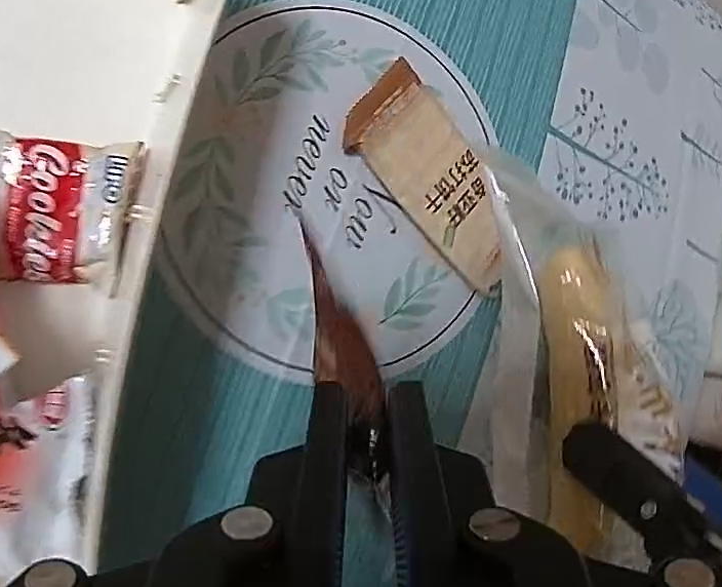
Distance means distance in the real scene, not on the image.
measured distance the spot at x=651, y=8 to the spot at x=349, y=302:
353 mm.
camera range to the spot at x=18, y=107:
250 mm.
the spot at x=177, y=309 → the spot at x=18, y=107 length:
121 mm.
the spot at x=651, y=8 depth from viewpoint:
436 mm.
nearer item, the spot at x=599, y=422 vs the spot at x=119, y=502:
The spot at x=599, y=422.
